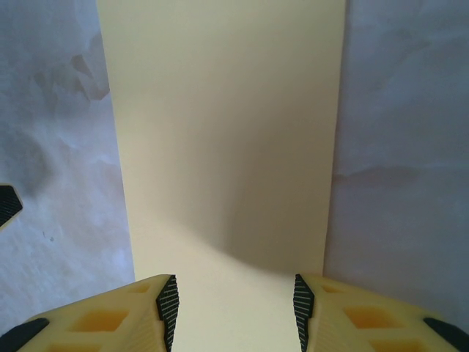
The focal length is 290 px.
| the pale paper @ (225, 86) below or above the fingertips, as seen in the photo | above |
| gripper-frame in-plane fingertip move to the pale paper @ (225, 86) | left: 4 millimeters, up: 59 millimeters |
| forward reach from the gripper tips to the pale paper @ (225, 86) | 30 millimeters |
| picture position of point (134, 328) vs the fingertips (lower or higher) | lower |
